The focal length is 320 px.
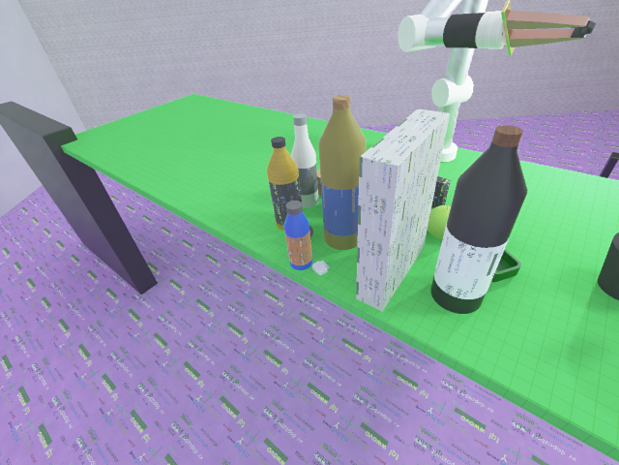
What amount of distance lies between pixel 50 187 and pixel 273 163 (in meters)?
1.813

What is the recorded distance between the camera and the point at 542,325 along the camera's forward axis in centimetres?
53.0

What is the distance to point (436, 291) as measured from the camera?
0.569 m

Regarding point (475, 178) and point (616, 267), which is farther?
point (616, 267)

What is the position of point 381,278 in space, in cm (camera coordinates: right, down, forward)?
(11.8, 7.5, 52.6)

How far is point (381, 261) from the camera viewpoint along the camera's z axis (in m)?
0.503

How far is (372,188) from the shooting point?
43.4cm

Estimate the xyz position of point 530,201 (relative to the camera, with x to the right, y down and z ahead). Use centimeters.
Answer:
(54.7, -7.8, 79.3)

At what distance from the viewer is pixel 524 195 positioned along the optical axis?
1.370 feet

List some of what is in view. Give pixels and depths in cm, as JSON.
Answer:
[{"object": "bottle", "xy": [305, 162], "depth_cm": 76.1}]

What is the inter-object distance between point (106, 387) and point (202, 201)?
114.8 centimetres

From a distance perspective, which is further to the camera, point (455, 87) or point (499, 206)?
point (455, 87)

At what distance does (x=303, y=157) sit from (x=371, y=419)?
108.6cm

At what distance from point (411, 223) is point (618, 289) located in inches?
14.56

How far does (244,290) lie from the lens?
1850 millimetres

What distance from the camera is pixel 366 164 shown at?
419 millimetres

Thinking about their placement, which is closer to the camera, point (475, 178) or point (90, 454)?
point (475, 178)

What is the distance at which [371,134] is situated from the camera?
117.8cm
